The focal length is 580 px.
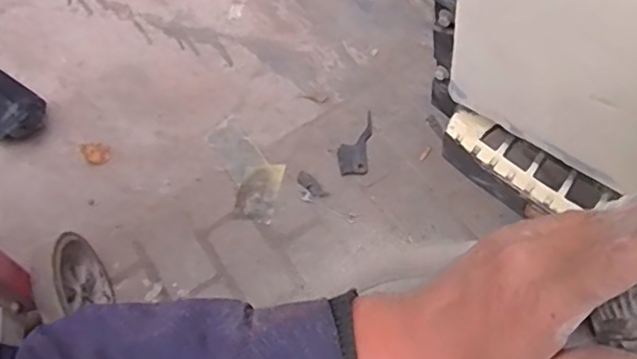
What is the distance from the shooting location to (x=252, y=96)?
47.43 inches

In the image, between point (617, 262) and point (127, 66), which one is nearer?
point (617, 262)

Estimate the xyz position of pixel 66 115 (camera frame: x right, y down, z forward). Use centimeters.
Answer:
(-49.5, -12.6, 118.3)

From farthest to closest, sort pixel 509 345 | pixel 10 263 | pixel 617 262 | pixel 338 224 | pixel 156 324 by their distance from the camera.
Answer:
pixel 338 224 → pixel 10 263 → pixel 156 324 → pixel 509 345 → pixel 617 262

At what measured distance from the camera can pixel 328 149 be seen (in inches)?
44.81

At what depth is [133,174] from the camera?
44.79 inches

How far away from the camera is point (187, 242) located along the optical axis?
105.3cm

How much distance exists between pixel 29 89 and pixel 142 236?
405 millimetres

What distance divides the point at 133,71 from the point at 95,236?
1.159 ft

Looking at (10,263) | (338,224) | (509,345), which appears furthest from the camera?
(338,224)

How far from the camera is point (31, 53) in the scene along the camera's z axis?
1.241 metres

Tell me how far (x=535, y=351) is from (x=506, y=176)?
299 mm

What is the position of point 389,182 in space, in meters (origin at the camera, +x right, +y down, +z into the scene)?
(0.136, 0.006, 1.085)

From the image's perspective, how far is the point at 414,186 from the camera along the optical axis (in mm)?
1070

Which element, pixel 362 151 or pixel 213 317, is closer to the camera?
pixel 213 317

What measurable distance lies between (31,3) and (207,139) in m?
0.510

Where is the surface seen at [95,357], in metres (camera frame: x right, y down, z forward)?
(-0.126, 0.101, 0.337)

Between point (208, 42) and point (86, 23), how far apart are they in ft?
0.861

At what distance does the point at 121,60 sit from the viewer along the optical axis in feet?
4.038

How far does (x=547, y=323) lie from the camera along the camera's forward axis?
0.867ft

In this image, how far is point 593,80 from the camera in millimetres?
411

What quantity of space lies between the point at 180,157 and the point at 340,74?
0.369 metres

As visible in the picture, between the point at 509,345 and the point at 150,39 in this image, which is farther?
the point at 150,39
